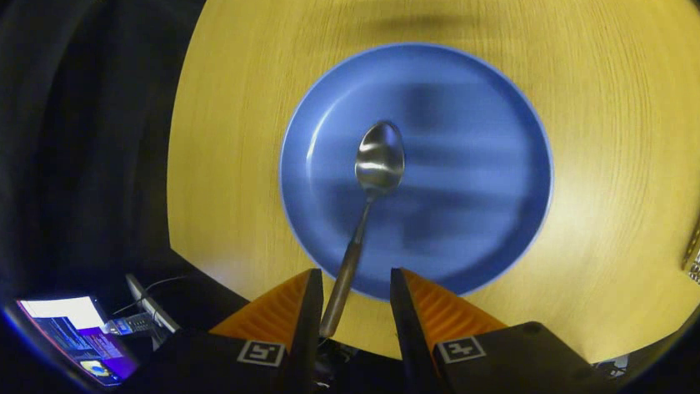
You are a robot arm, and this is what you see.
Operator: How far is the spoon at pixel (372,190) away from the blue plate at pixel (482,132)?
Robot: 0.099 metres
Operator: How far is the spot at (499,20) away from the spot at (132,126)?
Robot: 0.893 metres
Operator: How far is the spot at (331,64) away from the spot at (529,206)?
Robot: 0.218 metres
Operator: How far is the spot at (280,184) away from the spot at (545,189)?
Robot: 0.204 metres
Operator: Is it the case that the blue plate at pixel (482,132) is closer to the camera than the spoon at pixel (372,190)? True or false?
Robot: True
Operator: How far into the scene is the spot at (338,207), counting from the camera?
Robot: 0.236 metres
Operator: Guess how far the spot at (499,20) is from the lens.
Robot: 0.152 metres
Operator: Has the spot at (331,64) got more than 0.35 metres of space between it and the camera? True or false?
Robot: False
